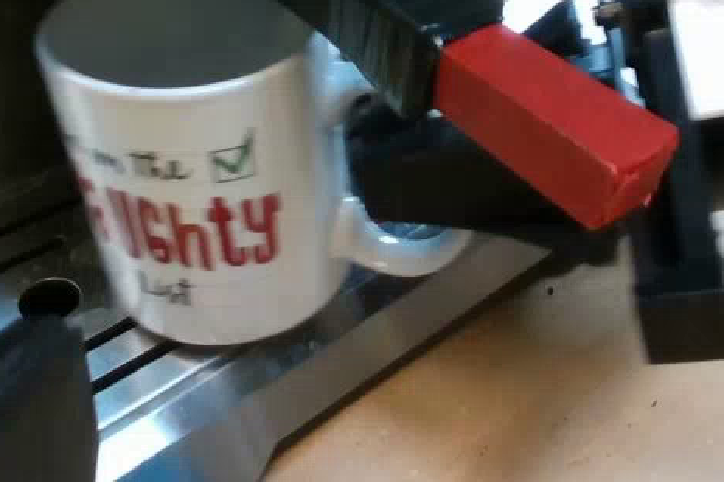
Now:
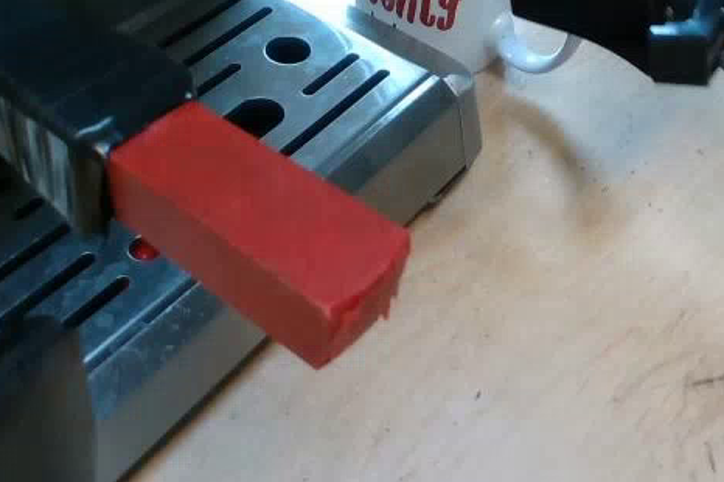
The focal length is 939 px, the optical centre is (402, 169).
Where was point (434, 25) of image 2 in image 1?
hidden
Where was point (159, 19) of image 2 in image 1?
hidden
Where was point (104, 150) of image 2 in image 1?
[439, 42]
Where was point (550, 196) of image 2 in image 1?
out of view
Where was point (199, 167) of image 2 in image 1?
[509, 64]
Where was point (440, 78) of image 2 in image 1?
hidden
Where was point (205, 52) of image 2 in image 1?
hidden
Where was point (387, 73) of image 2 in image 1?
hidden
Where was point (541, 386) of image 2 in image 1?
[715, 407]
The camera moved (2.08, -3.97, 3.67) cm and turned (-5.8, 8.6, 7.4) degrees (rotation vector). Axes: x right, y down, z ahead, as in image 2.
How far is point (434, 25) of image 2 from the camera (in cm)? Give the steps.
In image 1: hidden, so can't triangulate
Depth by eye ≈ 44.5 cm
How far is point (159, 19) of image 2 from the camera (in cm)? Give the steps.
In image 1: hidden, so can't triangulate
Depth by eye ≈ 39.6 cm
